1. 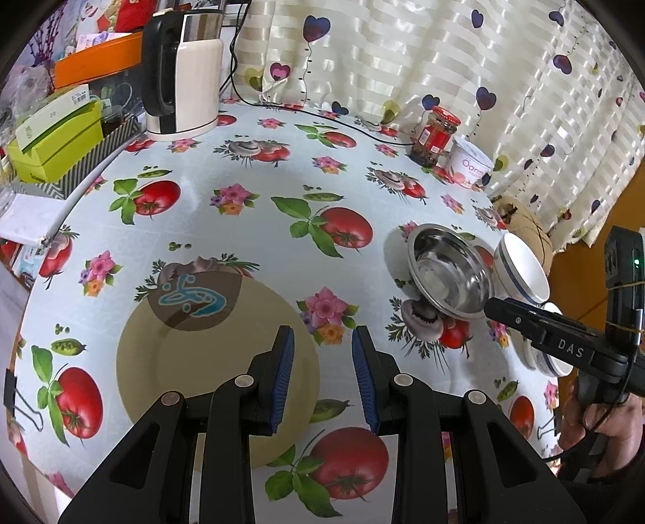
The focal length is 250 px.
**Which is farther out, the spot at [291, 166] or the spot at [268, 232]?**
Between the spot at [291, 166] and the spot at [268, 232], the object deeper in the scene is the spot at [291, 166].

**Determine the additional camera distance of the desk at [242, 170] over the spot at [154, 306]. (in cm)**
The depth offset of the desk at [242, 170] relative to the spot at [154, 306] is 15.8 cm.

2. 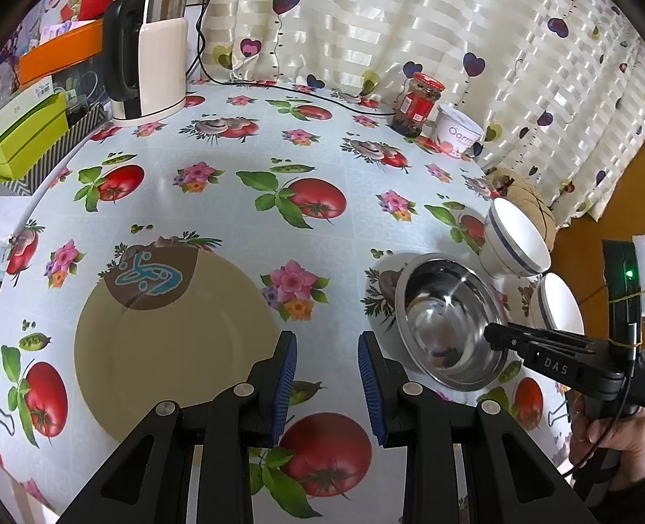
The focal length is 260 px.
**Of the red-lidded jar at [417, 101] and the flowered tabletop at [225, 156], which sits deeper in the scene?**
For the red-lidded jar at [417, 101] versus the flowered tabletop at [225, 156], the deeper object is the red-lidded jar.

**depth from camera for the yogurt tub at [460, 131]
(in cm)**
In camera coordinates, the yogurt tub at [460, 131] has a depth of 42.9 cm.

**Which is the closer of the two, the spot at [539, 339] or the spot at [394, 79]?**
Between the spot at [539, 339] and the spot at [394, 79], the one closer to the camera is the spot at [539, 339].

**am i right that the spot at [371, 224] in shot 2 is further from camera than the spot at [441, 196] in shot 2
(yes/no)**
no

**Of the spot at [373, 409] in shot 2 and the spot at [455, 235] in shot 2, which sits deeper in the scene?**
Of the two, the spot at [373, 409] in shot 2 and the spot at [455, 235] in shot 2, the farther is the spot at [455, 235] in shot 2.

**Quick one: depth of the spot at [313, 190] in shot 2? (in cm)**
From where the picture was taken, the spot at [313, 190] in shot 2 is about 29.6 cm away.

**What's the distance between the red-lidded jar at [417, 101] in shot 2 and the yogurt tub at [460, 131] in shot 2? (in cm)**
The estimated distance from the yogurt tub at [460, 131] in shot 2 to the red-lidded jar at [417, 101] in shot 2 is 10.7 cm.

